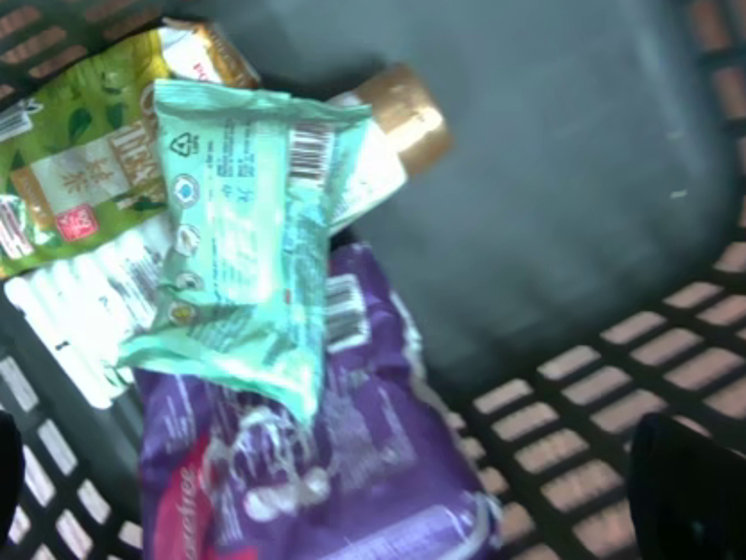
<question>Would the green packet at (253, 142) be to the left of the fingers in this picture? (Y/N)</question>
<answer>Y</answer>
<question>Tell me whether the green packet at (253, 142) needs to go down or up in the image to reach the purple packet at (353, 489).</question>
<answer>down</answer>
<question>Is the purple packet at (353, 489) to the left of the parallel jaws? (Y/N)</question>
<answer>N</answer>
